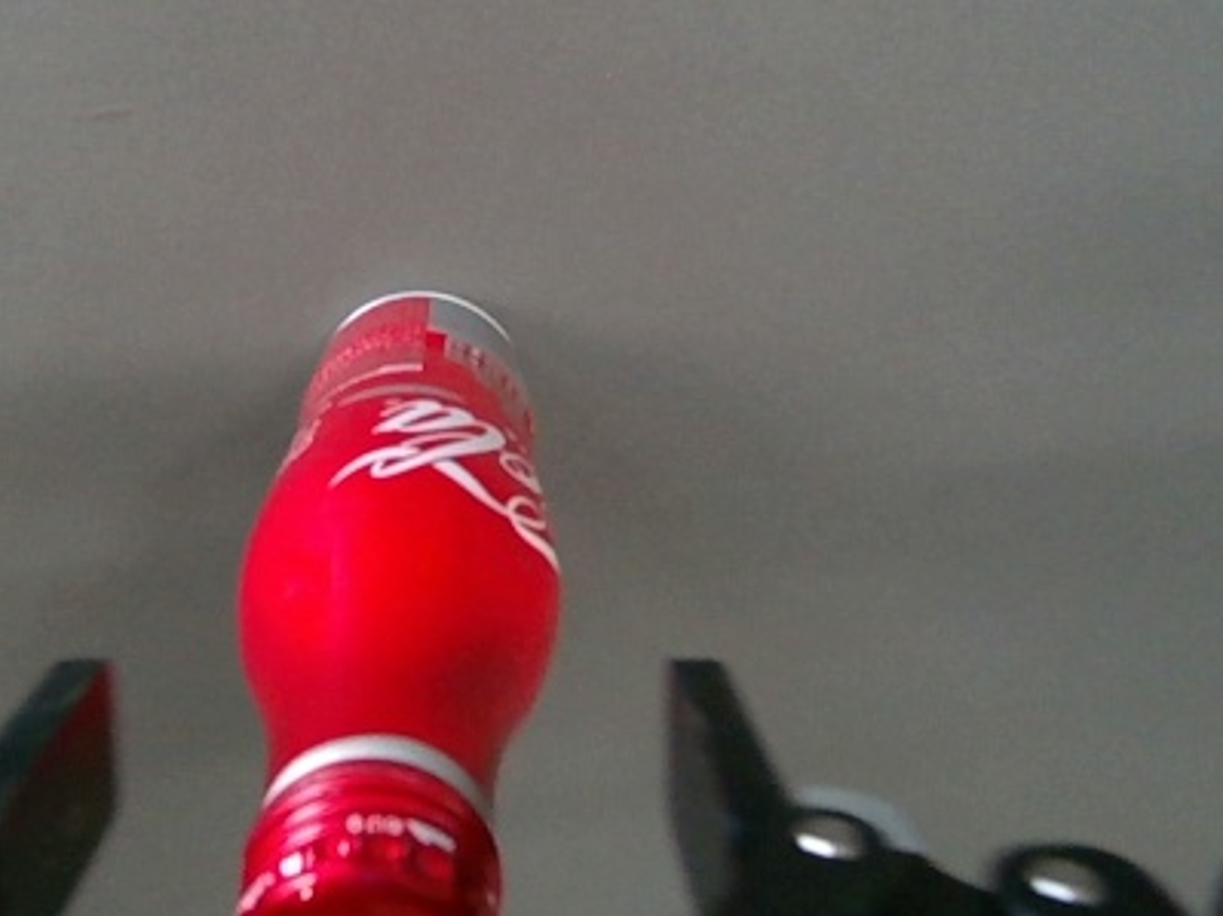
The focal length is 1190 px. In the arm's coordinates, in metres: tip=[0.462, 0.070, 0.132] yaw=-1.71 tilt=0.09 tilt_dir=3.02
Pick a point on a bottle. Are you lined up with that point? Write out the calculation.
Bottle: at (396, 592)
Where the gripper would land: (374, 701)
Gap right in the picture ≈ 0.004 m
Gap up in the picture ≈ 0.020 m
Picture right, in the arm's axes = (cos(yaw), sin(yaw)) = (cos(-1.71), sin(-1.71)) = (-0.139, -0.990)
Picture up, in the arm's axes = (-sin(yaw), cos(yaw)) = (0.990, -0.139)
Move = gap right · picture right + gap up · picture up = 0.004 · (-0.139, -0.990) + 0.020 · (0.990, -0.139) = (0.019, -0.007) m
Goal = tip + move = (0.462, 0.070) + (0.019, -0.007) = (0.481, 0.063) m
Distance to move = √(0.019² + (-0.007)²) = 0.02025 m
Lined up (within 0.02 m)? 0.02025 ≥ 0.02, so no
